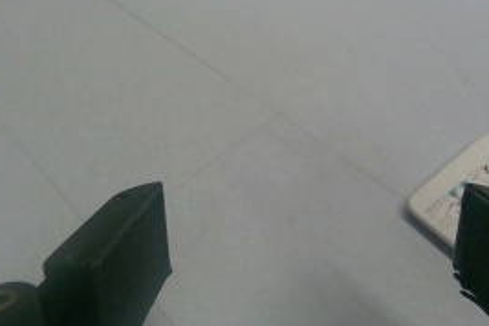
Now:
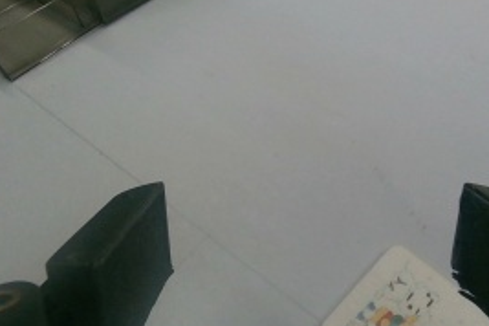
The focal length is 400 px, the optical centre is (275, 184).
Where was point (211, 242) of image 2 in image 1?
[282, 120]
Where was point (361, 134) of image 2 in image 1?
[442, 41]
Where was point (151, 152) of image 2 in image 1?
[218, 40]
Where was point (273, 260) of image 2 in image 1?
[350, 142]
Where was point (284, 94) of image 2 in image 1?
[358, 2]
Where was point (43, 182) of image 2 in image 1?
[104, 57]
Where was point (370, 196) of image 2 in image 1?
[455, 94]
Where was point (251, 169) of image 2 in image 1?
[325, 61]
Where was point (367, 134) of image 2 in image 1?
[448, 41]
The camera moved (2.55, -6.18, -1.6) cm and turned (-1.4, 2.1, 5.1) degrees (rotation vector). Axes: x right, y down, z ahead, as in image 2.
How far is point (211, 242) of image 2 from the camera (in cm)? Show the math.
Match in image 1: (282, 120)
Lens distortion: small
Without the rotation = (282, 120) rotated by (1.4, -2.1, -5.1) degrees = (261, 110)
Shift in y = 110 - 242 = -132 px
Pixels from centre = 110 - 184 = -74 px
Depth = (focal length * move down - pixels from centre * move ahead) / shift = (400 * (-6.18) - (-74) * (-1.6)) / (-132) = (-2472 - 118.4) / (-132) = -2590.4 / (-132) = 19.6 cm
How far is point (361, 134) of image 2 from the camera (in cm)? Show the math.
Match in image 1: (442, 41)
Lens distortion: small
Without the rotation = (442, 41) rotated by (1.4, -2.1, -5.1) degrees = (413, 18)
Shift in y = 18 - 134 = -116 px
Pixels from centre = 18 - 184 = -166 px
Depth = (focal length * move down - pixels from centre * move ahead) / shift = (400 * (-6.18) - (-166) * (-1.6)) / (-116) = (-2472 - 265.6) / (-116) = -2737.6 / (-116) = 23.6 cm
